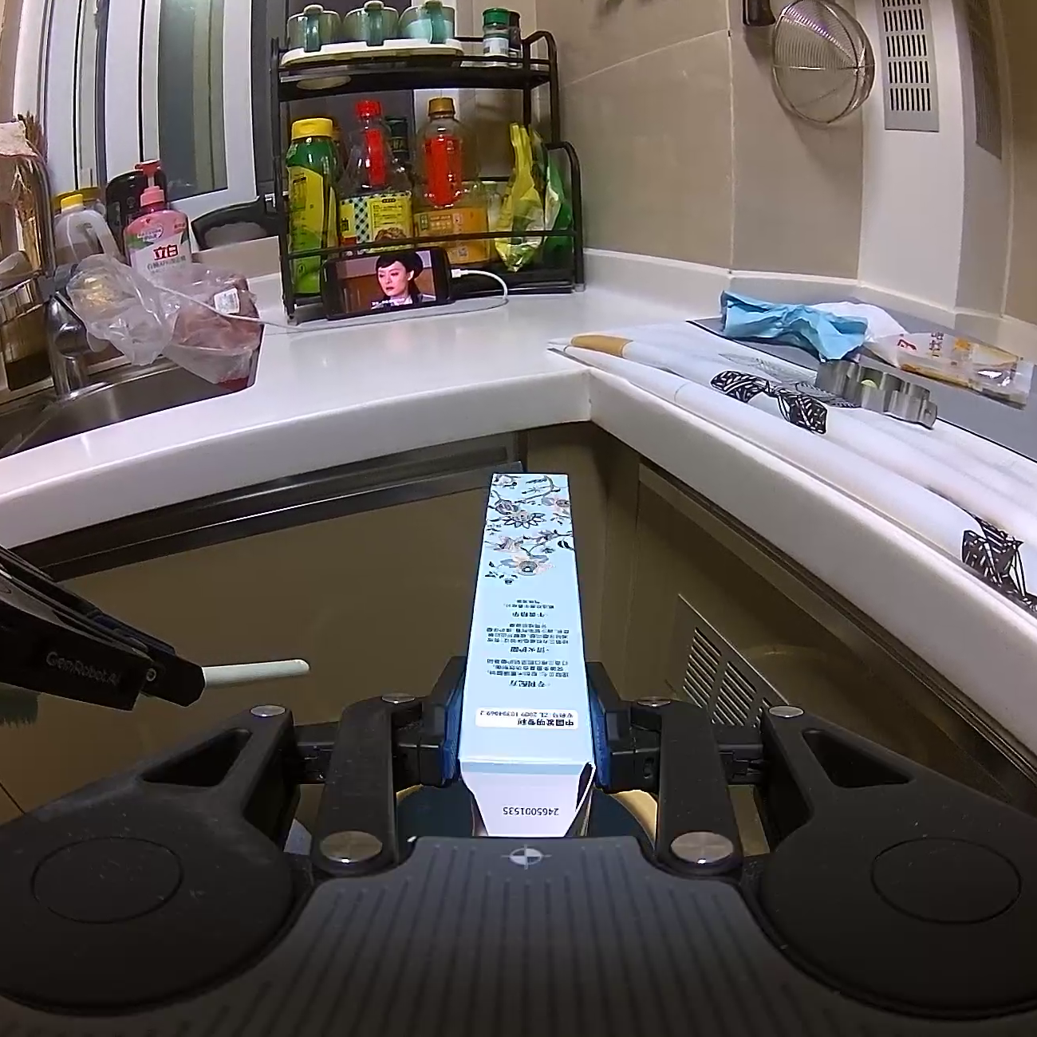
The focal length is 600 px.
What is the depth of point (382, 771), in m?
0.07
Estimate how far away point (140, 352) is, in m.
0.53
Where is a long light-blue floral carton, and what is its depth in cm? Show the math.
Pixel: (525, 608)
Endpoints: (467, 660), (584, 650)
Size in pixels = sqrt((584 - 467)^2 + (660 - 650)^2) = 117 px
Actual size ≈ 2.7 cm
Depth = focal length * actual size / size in pixels = 600 * 2.7 / 117 = 13.8 cm
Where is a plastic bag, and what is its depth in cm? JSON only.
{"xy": [167, 319], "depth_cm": 56.2}
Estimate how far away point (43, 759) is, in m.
0.36
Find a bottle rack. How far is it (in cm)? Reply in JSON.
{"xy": [427, 79], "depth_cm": 70.3}
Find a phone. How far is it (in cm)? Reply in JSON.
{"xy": [385, 285], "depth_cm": 71.3}
